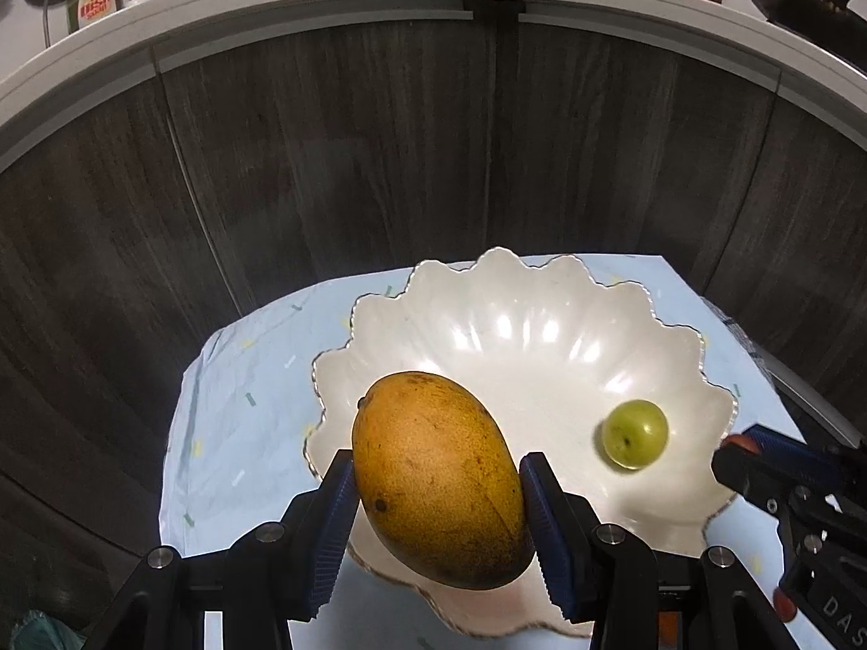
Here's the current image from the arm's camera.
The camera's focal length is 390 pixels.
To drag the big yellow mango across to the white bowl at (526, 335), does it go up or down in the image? up
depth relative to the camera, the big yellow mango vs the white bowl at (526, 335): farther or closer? closer
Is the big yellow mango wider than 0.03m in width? yes
